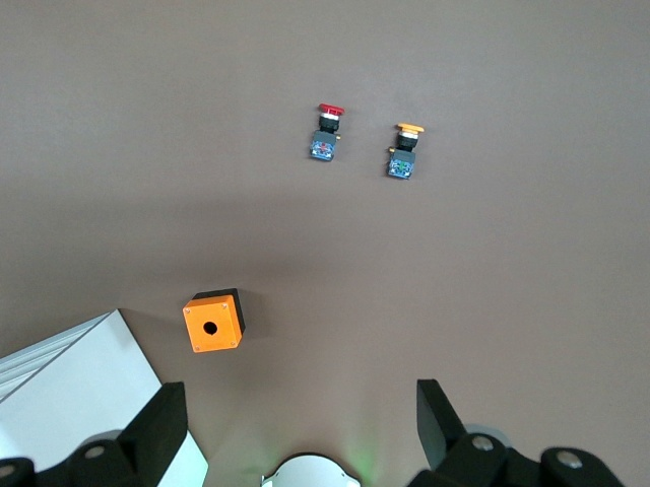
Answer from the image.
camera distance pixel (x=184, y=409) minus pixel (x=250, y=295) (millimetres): -512
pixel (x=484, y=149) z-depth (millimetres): 594
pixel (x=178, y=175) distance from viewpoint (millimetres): 613
